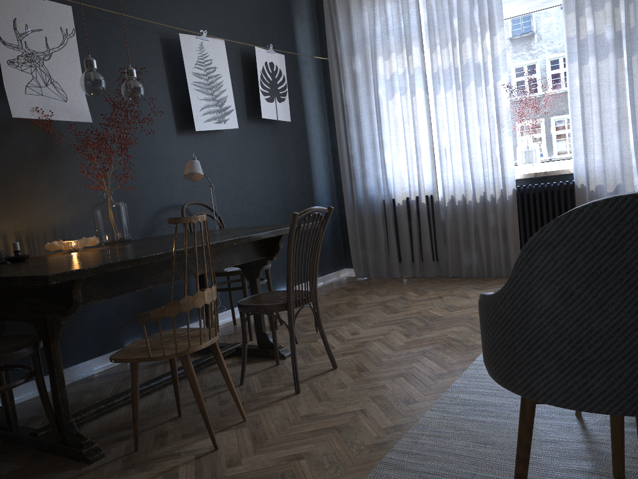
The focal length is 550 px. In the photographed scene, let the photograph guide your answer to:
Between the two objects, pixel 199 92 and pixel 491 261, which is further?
pixel 491 261

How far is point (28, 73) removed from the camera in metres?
2.85

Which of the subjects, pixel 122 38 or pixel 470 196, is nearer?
pixel 122 38

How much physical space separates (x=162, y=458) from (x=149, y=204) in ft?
6.55

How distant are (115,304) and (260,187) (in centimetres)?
166

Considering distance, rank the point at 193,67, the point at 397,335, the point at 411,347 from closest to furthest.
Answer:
the point at 411,347 → the point at 397,335 → the point at 193,67

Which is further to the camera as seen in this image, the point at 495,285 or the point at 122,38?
the point at 495,285

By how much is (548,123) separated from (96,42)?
3525 millimetres

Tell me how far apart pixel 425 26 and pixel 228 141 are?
196 cm

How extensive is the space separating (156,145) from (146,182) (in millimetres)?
270

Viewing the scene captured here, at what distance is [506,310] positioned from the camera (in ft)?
4.19

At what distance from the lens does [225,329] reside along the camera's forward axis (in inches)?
153

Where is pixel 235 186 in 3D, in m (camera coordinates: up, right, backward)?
(0.49, -0.65, -4.32)

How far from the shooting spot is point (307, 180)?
5171mm

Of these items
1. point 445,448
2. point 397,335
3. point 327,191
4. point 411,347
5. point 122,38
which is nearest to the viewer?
point 445,448

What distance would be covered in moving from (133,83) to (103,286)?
3.67 feet

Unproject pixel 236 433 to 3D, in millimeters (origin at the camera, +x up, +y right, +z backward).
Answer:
(-711, -318, -2128)

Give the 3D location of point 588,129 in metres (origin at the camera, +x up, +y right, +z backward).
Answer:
(0.88, 2.00, -4.10)

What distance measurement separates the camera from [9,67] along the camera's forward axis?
9.09ft

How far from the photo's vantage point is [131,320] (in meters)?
3.44

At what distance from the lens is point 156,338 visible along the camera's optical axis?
221 centimetres

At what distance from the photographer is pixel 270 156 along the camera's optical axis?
4.71 metres

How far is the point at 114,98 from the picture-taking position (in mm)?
3088
